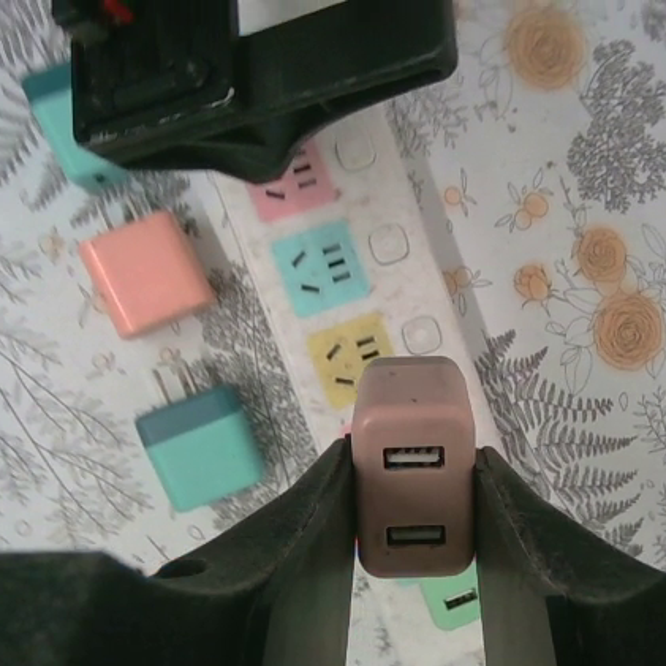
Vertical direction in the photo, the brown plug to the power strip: up.
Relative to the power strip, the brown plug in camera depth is closer.
